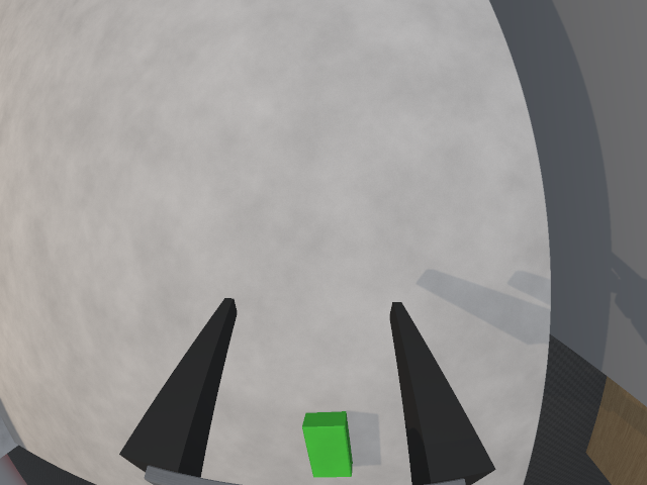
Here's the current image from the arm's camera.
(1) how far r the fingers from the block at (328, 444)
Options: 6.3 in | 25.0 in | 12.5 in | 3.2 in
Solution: 6.3 in
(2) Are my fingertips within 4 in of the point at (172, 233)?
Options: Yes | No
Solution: No
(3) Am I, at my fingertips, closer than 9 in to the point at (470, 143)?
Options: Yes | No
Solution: Yes
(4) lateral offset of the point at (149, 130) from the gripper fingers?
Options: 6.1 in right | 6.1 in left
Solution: 6.1 in left
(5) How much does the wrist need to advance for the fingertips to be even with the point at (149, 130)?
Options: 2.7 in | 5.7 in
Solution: 5.7 in
